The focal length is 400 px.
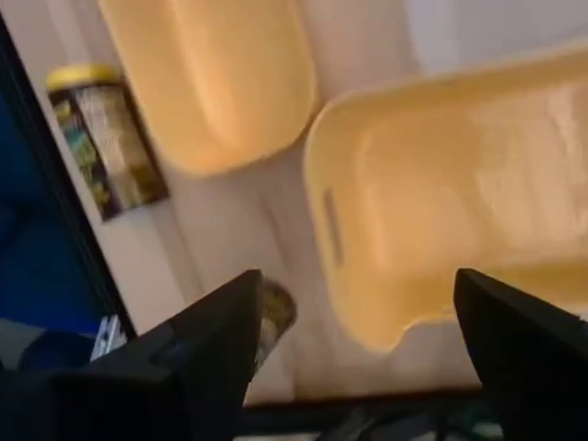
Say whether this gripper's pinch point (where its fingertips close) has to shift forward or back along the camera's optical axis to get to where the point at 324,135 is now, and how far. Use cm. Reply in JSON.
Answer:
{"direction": "forward", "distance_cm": 10.1}

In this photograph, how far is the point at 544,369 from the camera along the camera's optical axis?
6.9 cm

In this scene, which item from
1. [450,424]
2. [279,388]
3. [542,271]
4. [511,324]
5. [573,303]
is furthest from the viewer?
[279,388]

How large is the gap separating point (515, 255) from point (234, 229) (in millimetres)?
209

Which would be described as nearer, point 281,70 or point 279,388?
point 281,70

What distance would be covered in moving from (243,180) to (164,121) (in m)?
0.075

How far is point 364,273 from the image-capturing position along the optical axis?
261 millimetres

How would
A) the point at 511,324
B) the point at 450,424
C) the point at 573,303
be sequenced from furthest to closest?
the point at 450,424 → the point at 573,303 → the point at 511,324

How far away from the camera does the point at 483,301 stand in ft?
0.296

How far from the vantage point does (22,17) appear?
1.115ft

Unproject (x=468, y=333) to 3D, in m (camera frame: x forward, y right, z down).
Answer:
(0.101, 0.046, 0.030)

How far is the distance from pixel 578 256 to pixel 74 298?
0.595 meters

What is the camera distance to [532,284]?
0.241m

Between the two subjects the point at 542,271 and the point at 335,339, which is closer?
the point at 542,271

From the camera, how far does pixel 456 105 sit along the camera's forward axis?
24.6 cm

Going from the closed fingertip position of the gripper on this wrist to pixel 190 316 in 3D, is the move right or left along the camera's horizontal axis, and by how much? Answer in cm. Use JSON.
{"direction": "left", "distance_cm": 3.8}

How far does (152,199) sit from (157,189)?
0.034 ft

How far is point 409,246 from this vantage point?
0.283 meters

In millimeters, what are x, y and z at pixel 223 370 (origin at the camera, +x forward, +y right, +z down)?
(75, -13, 28)

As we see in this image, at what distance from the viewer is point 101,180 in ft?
0.974

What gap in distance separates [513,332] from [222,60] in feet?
0.882

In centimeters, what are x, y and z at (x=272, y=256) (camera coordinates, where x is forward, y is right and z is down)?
(32.4, -1.7, 2.9)

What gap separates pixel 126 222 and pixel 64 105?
112 mm

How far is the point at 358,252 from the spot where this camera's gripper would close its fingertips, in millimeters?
157

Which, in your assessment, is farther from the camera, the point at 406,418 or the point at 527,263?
the point at 406,418

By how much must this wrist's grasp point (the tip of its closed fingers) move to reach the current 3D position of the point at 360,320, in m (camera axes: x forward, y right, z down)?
(0.124, 0.021, 0.040)

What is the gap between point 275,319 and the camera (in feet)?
1.022
